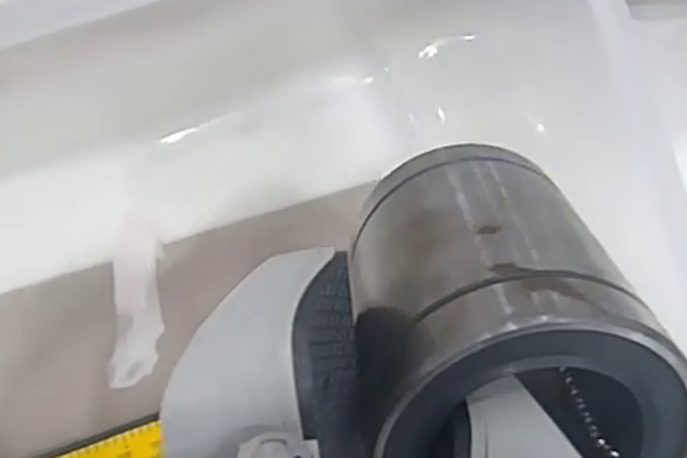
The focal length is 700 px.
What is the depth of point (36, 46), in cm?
12.1
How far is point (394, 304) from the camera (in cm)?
12.4
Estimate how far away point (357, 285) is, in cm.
13.9
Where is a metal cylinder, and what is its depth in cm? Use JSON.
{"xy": [482, 278], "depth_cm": 11.5}
